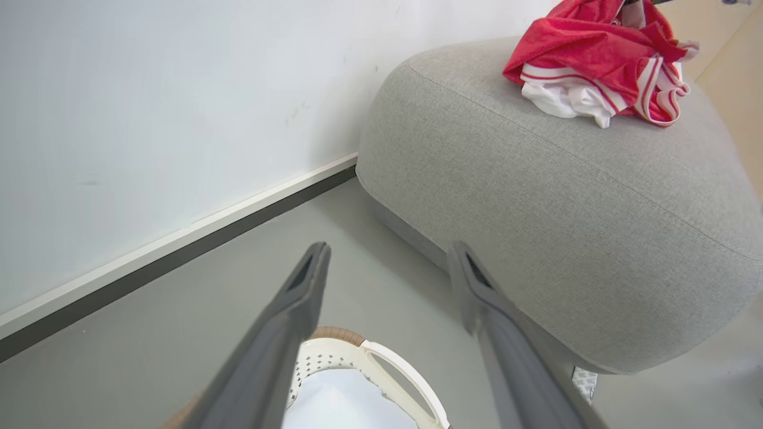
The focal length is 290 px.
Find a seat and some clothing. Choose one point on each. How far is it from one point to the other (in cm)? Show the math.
Seat: at (536, 196), depth ≈ 35.2 cm
Clothing: at (589, 53), depth ≈ 30.3 cm
Difference across the image ≈ 15.5 cm
Depth difference = 35.2 − 30.3 = 4.9 cm
Distance = √(difference across the image² + depth difference²) = √(15.5² + 4.9²) = 16.3 cm
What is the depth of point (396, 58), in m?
0.602
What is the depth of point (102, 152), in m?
0.311
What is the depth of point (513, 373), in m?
0.061
